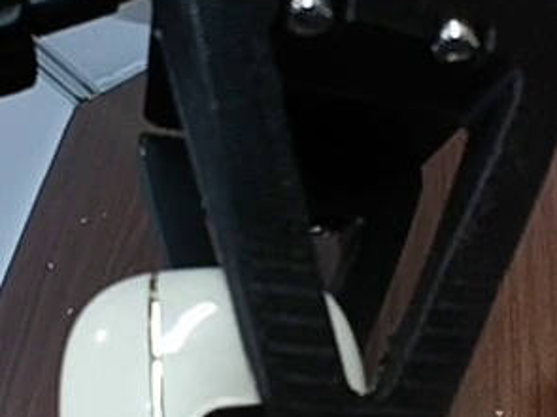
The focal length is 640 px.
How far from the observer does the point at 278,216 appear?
0.075 meters

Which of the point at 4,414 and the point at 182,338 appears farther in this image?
the point at 4,414

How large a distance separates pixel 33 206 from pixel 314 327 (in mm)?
760

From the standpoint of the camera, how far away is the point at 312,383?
7.4 cm

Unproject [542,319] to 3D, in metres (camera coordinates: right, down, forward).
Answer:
(0.132, 0.057, 0.298)

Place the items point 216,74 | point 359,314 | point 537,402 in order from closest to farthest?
point 216,74
point 359,314
point 537,402

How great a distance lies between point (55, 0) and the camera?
0.359 ft

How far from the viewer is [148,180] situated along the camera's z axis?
0.447 ft

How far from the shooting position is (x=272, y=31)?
0.080 metres

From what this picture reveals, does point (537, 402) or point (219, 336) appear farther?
point (537, 402)

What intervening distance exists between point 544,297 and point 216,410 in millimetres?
267

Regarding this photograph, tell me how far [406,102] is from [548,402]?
0.236 m

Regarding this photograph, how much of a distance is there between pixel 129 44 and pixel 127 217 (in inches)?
12.14

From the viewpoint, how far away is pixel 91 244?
597 millimetres

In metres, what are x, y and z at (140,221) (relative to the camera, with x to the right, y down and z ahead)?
(-0.124, 0.013, 0.565)

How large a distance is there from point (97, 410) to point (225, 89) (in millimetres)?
46

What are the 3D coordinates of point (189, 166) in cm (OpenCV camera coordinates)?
(-1.9, -0.9, 13.3)

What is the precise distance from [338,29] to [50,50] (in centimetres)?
82.7

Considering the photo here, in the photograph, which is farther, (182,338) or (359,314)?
(359,314)

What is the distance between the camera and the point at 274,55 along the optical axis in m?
0.083

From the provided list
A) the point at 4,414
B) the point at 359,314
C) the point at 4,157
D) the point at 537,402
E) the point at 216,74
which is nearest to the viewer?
the point at 216,74

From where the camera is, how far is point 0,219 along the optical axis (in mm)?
721

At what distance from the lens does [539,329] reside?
0.296 metres
